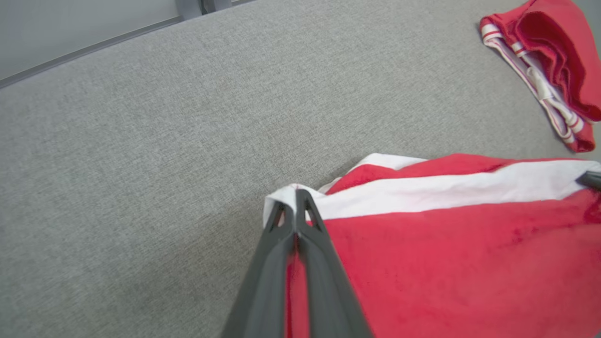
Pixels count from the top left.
The distance from the camera to the spot at column 459, row 89 comes out to 8 inches.
From the lens, the spot at column 120, row 219 is about 5 inches away.
Measured from the camera, the spot at column 167, row 70 is 6 inches away.
The distance from the camera to the spot at column 223, row 152 is 6 inches.
From the viewpoint of this photo, the spot at column 131, row 278 is 5 inches away.
Relative to the camera, the spot at column 266, row 134 sits at a depth of 6 inches.
The spot at column 239, row 81 appears at a camera distance of 6 inches.
